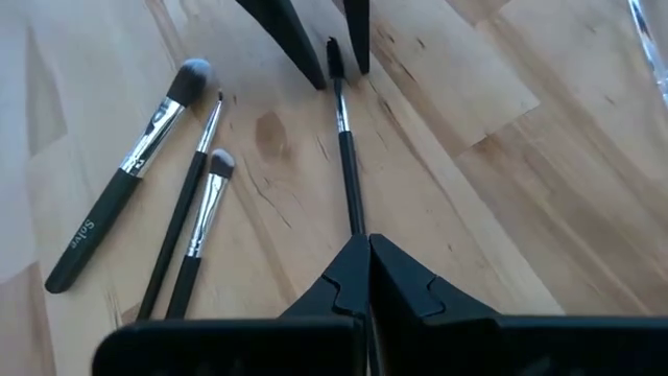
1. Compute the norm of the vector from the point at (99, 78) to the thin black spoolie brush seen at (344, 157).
7.2 inches
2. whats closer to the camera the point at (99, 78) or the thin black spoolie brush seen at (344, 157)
the thin black spoolie brush seen at (344, 157)
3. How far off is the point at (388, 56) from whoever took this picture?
6.6 inches
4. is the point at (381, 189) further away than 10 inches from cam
no
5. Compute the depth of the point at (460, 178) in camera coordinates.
5.6 inches
